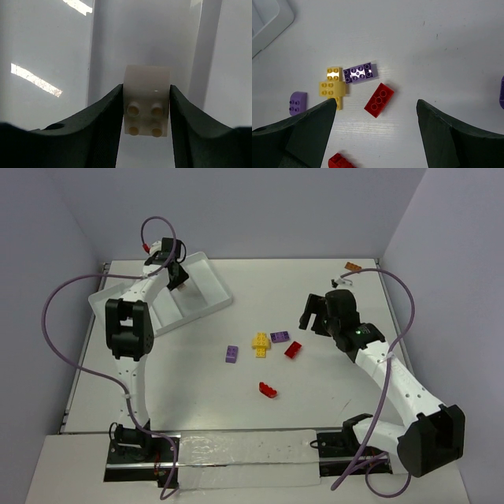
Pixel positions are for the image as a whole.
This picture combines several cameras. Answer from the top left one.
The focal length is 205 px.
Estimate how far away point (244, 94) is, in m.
0.231
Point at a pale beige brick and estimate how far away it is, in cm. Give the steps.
Pixel: (146, 101)
Edge pixels: (144, 135), (147, 66)
Apparent span = sqrt((147 - 144)^2 + (135 - 66)^2) = 69 px
True span ≈ 4.7 cm
Depth = focal length * true span / apparent span = 205 * 4.7 / 69 = 14.0 cm
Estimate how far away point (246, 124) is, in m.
0.242
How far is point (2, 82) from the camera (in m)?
0.173
